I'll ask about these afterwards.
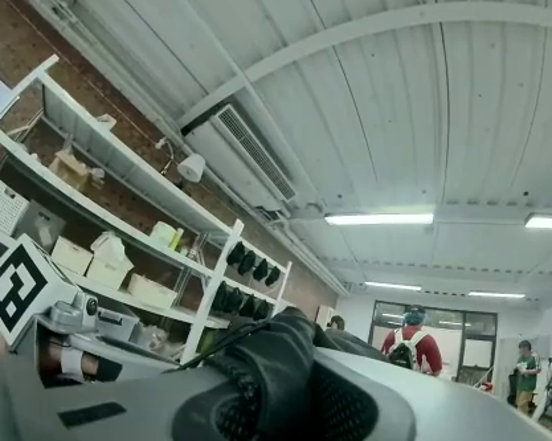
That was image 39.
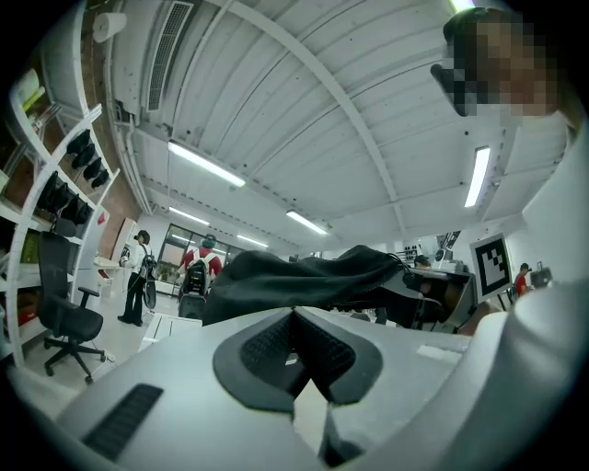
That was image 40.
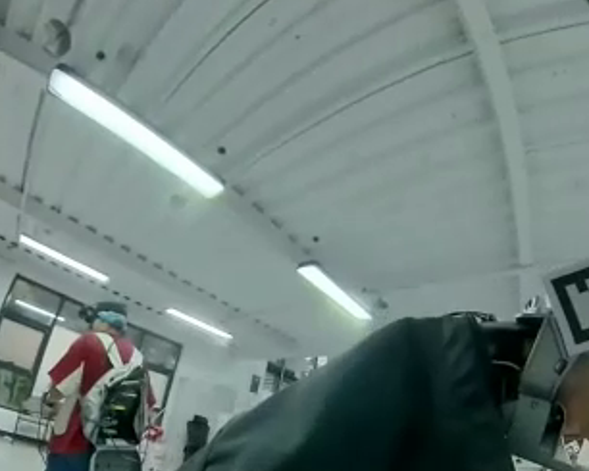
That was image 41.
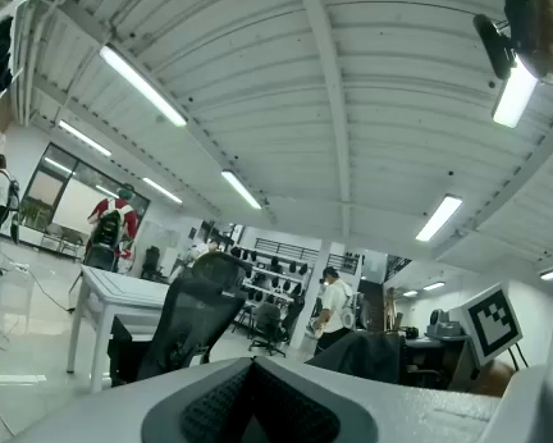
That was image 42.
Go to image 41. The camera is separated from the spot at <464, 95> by 1.59 m.
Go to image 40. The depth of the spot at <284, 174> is 2.29 m.
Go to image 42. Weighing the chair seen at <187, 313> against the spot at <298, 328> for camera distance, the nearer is the chair seen at <187, 313>.
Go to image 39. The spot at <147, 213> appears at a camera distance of 1.92 m.
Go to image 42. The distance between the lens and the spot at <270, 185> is 3.85 m.
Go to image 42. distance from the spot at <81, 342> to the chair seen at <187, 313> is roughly 1.97 m
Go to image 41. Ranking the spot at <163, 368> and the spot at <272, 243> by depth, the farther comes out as the spot at <163, 368>.
